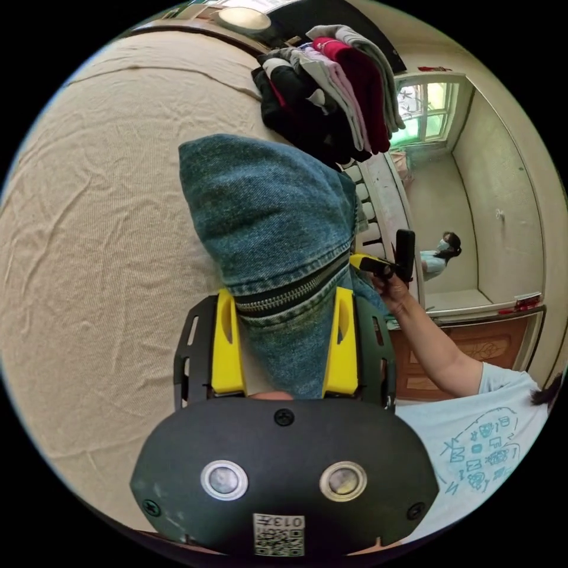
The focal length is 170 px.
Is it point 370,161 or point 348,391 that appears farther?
point 370,161

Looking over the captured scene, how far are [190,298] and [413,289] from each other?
1.469 meters

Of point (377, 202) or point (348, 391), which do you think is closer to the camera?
point (348, 391)

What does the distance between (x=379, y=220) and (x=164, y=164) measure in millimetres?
1253

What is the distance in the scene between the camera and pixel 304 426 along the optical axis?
4.3 cm

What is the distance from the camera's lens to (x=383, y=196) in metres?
0.993

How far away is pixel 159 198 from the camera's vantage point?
0.438ft

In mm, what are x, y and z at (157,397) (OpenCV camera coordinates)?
(-129, 108, 113)

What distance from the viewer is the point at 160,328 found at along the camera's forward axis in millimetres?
131

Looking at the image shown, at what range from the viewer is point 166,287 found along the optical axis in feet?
0.460

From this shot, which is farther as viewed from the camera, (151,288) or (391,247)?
(391,247)

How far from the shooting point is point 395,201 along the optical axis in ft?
3.115

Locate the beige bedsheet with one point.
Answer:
[100, 236]

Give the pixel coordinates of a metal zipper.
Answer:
(290, 287)

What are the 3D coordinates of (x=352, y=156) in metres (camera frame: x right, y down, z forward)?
(0.220, -0.442, 0.426)

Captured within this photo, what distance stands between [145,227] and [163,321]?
9.6 cm

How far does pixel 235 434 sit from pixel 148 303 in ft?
0.480

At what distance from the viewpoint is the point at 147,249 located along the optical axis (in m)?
0.127

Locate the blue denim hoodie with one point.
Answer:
(266, 213)

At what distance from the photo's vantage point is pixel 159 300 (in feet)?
0.438
